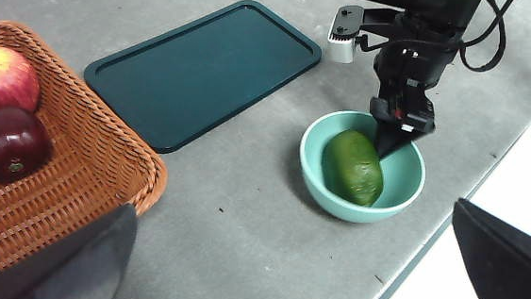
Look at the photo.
Operator: How far are the tips of the gripper jaws from the teal bowl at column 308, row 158?
Robot: Around 31.9 cm.
Operator: What is the projected distance from the fingertips to the dark purple fruit along the approach direction?
Robot: Around 23.0 cm.
Operator: Looking at the image, how far left or right of the fingertips is the dark-green avocado?
Robot: 5.3 cm right.
Operator: how far ahead of the gripper tips is the red apple along its axis
Robot: Around 27.9 cm.
Operator: the depth at the dark green tray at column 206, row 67?
Robot: Around 54.3 cm.
